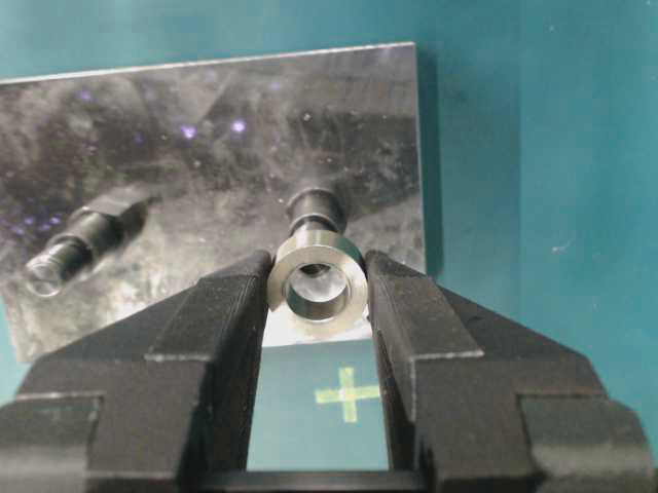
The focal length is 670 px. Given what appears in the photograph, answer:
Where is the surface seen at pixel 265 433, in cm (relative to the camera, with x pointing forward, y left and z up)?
(28.0, 2.5, -7.5)

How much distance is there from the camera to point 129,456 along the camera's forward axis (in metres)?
0.08

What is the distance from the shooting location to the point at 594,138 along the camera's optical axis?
24.1 centimetres

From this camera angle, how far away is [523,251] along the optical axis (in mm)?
254

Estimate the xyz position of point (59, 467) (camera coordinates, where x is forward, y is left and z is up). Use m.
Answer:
(0.079, 0.031, -0.025)

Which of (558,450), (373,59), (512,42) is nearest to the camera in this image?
(558,450)

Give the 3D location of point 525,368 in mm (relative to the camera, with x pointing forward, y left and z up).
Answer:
(87, -26, -15)

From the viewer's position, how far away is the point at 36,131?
0.22 meters

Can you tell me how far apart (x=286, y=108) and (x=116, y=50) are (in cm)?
6.8

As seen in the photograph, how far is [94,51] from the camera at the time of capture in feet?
0.76

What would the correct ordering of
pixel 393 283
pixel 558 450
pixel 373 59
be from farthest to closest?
pixel 373 59 > pixel 393 283 > pixel 558 450

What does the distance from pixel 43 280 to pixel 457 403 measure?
0.13m

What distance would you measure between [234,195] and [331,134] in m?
0.04

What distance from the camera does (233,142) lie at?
0.711ft

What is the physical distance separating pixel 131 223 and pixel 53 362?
0.442 feet

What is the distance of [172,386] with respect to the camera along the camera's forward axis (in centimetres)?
8.5

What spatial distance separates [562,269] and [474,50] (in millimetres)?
90

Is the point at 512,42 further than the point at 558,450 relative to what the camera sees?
Yes

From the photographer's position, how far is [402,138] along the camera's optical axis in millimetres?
216

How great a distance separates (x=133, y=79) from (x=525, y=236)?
5.93 inches

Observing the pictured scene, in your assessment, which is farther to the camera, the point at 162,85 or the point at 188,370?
the point at 162,85

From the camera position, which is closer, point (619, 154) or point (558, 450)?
point (558, 450)

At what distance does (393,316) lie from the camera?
0.382 feet
